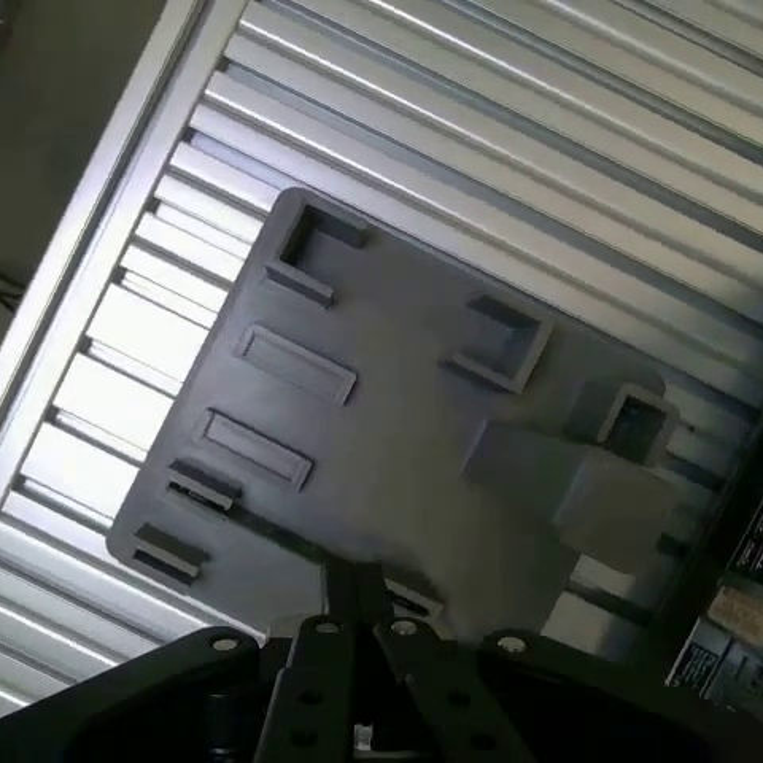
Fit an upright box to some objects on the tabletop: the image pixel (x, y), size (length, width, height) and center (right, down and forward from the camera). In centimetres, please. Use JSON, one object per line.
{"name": "gray plastic tray", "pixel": [358, 390], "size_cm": [21.2, 20.4, 14.6], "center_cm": [0.9, 3.9, 24.9]}

